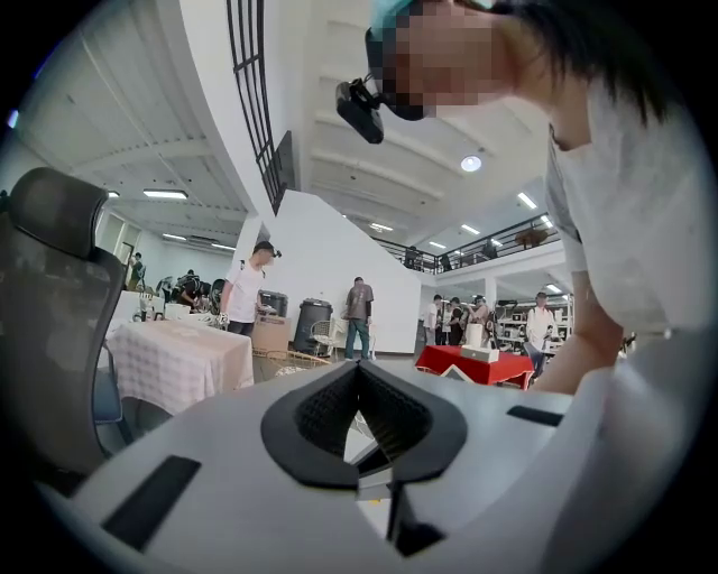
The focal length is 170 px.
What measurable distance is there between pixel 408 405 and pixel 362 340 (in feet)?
10.61

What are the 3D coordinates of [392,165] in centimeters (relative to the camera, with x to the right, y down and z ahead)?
(108.1, -376.9, 463.3)

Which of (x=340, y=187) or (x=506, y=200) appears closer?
(x=506, y=200)

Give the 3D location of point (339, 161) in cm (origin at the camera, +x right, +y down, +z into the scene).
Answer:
(-57.7, -384.5, 459.8)

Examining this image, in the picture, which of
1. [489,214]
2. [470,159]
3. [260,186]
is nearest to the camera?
[260,186]

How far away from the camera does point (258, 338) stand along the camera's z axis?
236.8 centimetres

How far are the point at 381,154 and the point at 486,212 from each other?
386.1cm

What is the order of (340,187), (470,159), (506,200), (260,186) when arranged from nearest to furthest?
(260,186) → (470,159) → (506,200) → (340,187)

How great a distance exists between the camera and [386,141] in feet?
12.73

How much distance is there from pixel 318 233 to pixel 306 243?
35.7cm

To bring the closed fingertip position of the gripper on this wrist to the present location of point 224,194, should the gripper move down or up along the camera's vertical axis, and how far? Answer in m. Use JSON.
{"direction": "up", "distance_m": 1.693}

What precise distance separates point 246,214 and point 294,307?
7.186 feet

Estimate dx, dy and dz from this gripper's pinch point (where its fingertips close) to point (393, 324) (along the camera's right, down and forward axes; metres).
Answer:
(0.837, 0.907, 3.816)

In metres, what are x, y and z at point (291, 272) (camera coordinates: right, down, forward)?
(-1.375, -0.238, 3.345)

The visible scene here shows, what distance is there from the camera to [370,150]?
4.24 m

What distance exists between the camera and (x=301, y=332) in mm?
2809

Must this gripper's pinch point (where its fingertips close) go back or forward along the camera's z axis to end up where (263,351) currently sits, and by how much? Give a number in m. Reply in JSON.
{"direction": "forward", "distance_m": 2.263}

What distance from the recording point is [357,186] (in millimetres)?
5707

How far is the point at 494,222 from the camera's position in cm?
472.5

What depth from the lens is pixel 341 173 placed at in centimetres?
516.7

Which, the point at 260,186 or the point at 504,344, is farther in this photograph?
the point at 504,344

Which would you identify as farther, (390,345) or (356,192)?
(356,192)

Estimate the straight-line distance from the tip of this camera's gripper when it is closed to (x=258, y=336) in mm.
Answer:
2855

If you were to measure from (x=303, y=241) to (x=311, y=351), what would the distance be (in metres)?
2.28

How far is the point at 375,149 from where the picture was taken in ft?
13.74

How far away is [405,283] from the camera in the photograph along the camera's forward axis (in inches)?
167.21

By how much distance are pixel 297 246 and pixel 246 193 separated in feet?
5.17
